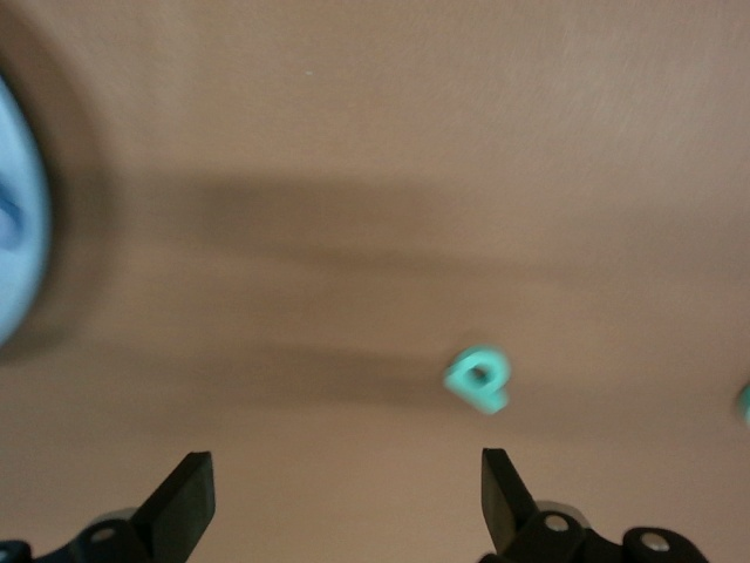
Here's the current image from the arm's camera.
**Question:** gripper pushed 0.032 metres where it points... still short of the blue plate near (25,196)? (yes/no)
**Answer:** Yes.

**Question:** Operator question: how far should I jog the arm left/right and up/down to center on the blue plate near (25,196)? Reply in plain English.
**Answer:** Slide 0.151 metres left and 0.099 metres up.

